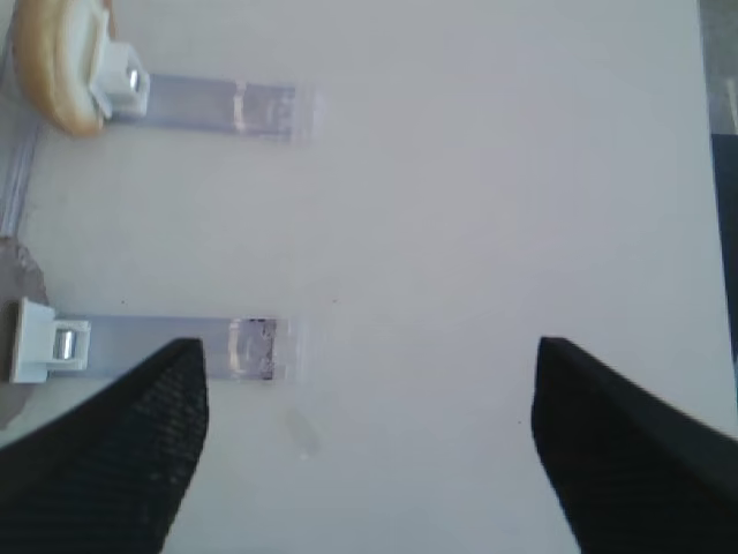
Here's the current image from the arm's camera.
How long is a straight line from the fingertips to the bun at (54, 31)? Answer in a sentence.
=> It's 0.231m.
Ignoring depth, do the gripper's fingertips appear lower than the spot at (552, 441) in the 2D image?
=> No.
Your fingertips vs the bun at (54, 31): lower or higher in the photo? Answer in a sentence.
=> In the photo, the fingertips appear lower than the bun at (54, 31).
